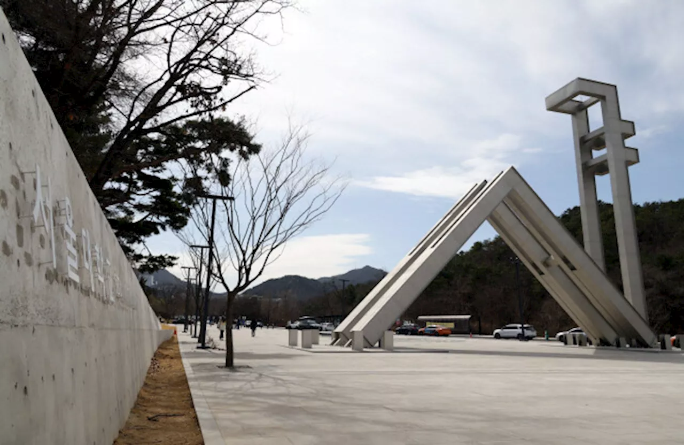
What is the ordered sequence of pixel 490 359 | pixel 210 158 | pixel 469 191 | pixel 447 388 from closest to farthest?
pixel 447 388, pixel 210 158, pixel 490 359, pixel 469 191

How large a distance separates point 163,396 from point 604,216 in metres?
51.6

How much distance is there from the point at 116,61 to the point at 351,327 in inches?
632

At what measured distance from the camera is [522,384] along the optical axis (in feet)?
35.4

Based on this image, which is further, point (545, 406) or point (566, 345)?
point (566, 345)

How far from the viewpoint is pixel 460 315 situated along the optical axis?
61656 millimetres

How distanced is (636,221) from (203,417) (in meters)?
53.1

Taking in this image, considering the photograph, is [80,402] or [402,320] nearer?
[80,402]

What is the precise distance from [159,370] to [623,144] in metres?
25.4

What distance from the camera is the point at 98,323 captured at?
16.3 ft

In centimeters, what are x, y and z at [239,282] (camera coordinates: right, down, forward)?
(-296, 173, 1526)

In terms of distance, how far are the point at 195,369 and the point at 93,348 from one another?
9678mm

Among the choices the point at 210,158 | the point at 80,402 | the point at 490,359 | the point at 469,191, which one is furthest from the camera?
the point at 469,191

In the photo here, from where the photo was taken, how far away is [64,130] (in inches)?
473

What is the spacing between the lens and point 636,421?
6.69m

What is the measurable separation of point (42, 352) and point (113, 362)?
3.10 m

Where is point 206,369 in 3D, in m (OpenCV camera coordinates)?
(-3.47, 3.77, 13.50)

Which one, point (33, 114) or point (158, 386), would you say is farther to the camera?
point (158, 386)

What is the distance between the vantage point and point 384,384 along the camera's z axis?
10.5 metres

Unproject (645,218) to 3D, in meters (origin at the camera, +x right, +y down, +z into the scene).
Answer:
(28.75, -0.38, 49.94)

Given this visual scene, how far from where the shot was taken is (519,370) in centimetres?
1400

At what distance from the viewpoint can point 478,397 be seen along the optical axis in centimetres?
880

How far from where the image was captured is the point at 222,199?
15.7 meters
